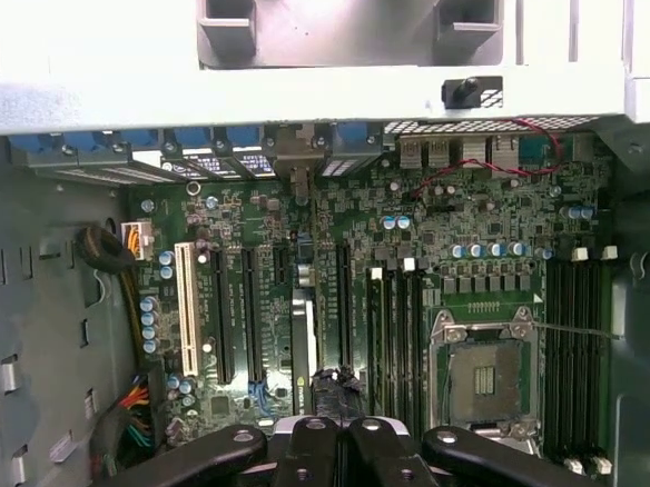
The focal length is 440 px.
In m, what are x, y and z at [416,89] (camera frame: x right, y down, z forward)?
(0.029, -0.048, 0.139)

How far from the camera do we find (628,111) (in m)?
0.148

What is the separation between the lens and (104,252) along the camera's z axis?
0.224 m

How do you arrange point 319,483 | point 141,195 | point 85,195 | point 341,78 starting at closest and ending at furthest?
point 319,483
point 341,78
point 85,195
point 141,195

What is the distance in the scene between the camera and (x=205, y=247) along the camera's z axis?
0.922ft

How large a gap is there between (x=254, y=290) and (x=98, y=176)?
118 millimetres

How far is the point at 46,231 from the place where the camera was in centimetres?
19.7

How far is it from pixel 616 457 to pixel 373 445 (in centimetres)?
30.3

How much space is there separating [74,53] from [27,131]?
0.193 metres

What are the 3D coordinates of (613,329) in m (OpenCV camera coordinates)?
(0.201, 0.060, 0.305)

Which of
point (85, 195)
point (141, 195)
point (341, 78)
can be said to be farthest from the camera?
point (141, 195)

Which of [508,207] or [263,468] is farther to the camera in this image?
[508,207]

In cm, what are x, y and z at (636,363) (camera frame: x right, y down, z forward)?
(20.6, 7.9, 28.9)

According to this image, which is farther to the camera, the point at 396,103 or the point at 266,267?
the point at 266,267

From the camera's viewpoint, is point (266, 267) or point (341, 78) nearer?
point (341, 78)

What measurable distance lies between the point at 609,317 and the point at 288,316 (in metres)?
0.222

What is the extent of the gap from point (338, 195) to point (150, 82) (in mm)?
169

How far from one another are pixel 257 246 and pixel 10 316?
14.7 centimetres

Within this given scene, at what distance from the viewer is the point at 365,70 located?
0.137m

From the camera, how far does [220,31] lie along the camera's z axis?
0.262 m

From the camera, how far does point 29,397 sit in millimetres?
178

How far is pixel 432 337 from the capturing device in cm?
29.8

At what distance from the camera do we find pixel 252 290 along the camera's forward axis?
289mm
